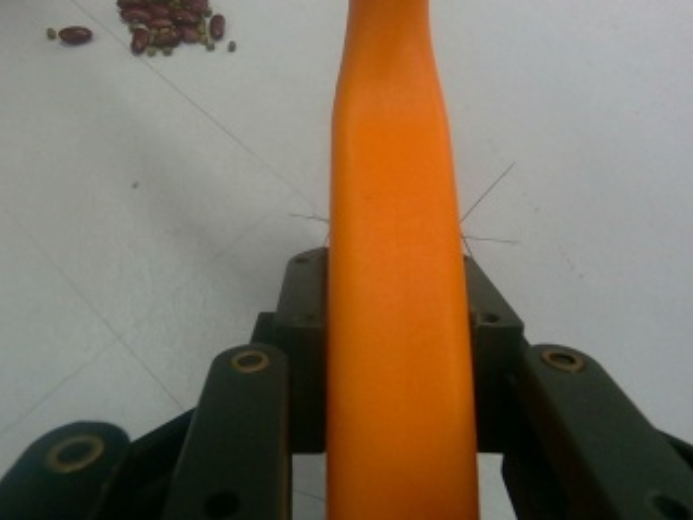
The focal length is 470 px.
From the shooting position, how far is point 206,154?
0.688 feet

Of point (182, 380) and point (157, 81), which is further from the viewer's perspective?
point (157, 81)

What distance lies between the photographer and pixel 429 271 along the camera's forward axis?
78 millimetres

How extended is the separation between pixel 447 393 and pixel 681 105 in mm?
263

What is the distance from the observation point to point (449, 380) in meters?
0.07

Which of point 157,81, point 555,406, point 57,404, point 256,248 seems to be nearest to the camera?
point 555,406

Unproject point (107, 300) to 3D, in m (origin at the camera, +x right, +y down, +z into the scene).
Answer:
(-0.092, 0.015, 0.177)

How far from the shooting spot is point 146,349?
17.1 centimetres

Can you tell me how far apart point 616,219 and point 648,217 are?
0.02m

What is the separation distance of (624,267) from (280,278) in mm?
149

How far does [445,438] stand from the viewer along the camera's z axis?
0.223 feet

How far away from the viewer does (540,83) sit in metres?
0.25

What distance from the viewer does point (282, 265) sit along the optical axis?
0.627ft

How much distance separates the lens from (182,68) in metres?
0.23

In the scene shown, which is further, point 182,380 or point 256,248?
point 256,248

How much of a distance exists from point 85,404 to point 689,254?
0.26 metres

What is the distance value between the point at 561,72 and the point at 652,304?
13.2cm

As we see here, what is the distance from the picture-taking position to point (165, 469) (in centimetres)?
6.5

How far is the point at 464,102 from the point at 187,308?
0.17m

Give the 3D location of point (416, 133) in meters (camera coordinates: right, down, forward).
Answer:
(0.013, -0.024, 0.088)

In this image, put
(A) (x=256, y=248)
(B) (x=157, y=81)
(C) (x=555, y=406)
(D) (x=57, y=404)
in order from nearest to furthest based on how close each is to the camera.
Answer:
(C) (x=555, y=406) < (D) (x=57, y=404) < (A) (x=256, y=248) < (B) (x=157, y=81)

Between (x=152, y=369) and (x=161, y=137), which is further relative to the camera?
(x=161, y=137)

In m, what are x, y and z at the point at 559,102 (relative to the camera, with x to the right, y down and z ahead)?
(0.110, -0.081, 0.244)
